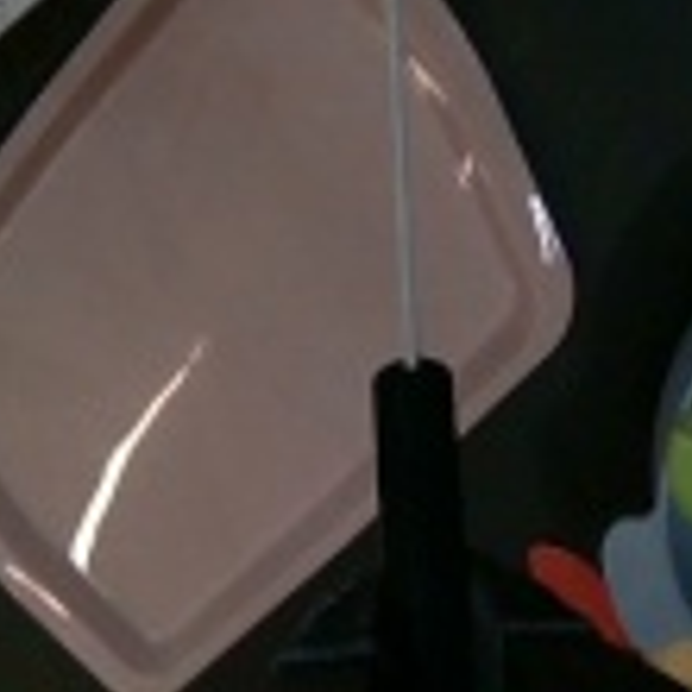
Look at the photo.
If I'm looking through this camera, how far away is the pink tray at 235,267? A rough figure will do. 34 centimeters
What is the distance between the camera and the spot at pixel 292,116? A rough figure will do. 33 centimeters
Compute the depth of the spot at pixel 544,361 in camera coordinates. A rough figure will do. 34 centimeters
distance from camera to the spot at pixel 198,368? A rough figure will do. 36 centimeters
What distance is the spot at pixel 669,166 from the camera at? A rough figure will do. 32 centimeters
